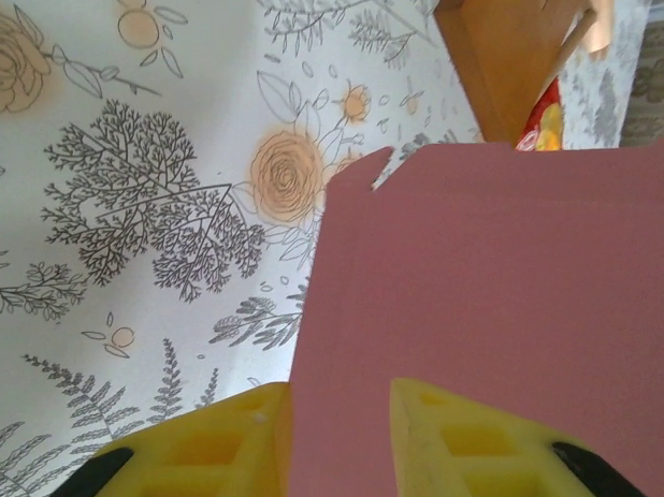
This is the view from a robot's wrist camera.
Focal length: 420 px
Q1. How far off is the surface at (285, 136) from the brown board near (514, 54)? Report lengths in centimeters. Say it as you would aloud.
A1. Nineteen centimetres

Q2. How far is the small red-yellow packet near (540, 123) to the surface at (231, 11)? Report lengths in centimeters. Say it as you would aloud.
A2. Twenty-eight centimetres

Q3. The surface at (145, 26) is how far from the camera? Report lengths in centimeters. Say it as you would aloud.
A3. Thirteen centimetres

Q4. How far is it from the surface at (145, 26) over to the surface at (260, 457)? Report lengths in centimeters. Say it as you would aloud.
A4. Thirteen centimetres

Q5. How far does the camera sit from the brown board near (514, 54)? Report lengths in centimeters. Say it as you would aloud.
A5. Twenty-eight centimetres

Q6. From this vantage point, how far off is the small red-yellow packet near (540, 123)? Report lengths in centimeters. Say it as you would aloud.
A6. Thirty-four centimetres

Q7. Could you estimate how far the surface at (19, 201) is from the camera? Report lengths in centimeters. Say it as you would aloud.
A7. Twelve centimetres

